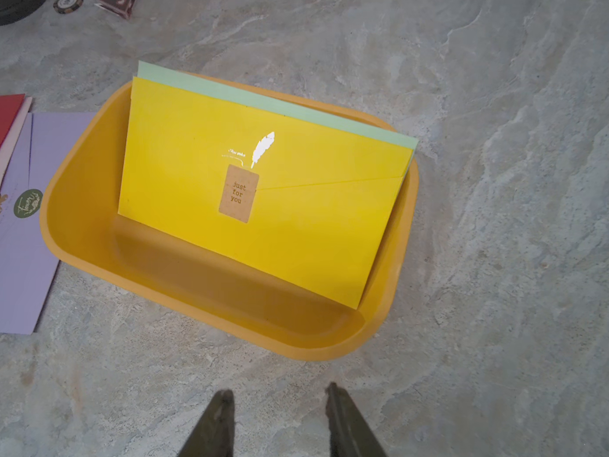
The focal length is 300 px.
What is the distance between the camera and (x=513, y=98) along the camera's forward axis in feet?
1.01

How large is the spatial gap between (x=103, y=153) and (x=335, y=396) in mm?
231

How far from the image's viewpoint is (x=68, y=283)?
0.23m

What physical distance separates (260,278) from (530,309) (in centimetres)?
20.3

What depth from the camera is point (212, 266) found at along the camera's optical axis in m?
0.24

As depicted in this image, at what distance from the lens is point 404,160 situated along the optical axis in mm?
192

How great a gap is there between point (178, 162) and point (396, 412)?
0.23m

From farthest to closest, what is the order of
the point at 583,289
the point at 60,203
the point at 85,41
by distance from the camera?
the point at 85,41 > the point at 583,289 > the point at 60,203

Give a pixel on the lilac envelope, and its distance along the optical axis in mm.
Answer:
[6,264], 240 mm

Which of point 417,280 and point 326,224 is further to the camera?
point 417,280

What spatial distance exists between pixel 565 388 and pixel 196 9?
1.658ft

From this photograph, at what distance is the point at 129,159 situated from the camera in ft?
0.74

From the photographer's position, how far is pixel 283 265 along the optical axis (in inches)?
8.92

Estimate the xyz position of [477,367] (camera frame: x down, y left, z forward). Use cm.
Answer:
(9.1, -12.0, 21.7)

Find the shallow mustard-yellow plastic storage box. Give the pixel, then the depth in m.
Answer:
(52, 208), 0.178 m

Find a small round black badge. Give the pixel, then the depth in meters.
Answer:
[68,2], 0.384 meters

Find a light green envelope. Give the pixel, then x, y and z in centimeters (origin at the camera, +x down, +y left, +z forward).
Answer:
(280,106), at (-7.6, 1.7, 19.8)

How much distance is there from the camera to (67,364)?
0.21 meters

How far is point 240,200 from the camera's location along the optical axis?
0.713 ft

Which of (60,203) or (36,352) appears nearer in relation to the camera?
(60,203)

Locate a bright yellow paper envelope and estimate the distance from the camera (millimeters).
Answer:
[303,227], 214 millimeters

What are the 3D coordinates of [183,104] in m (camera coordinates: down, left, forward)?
(-0.083, 0.089, 0.208)
